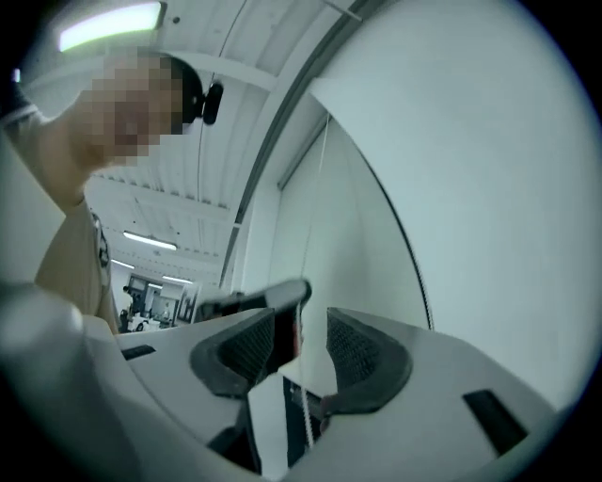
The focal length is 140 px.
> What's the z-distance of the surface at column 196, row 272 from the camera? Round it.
4.5 metres
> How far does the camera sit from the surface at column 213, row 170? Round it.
1.4 metres
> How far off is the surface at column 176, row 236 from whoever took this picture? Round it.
2.5 metres
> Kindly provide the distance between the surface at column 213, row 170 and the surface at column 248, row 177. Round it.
0.5 metres
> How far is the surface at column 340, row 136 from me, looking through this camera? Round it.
0.6 metres
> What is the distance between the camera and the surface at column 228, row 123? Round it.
1.0 metres
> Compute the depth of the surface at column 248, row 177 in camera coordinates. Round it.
1.3 metres
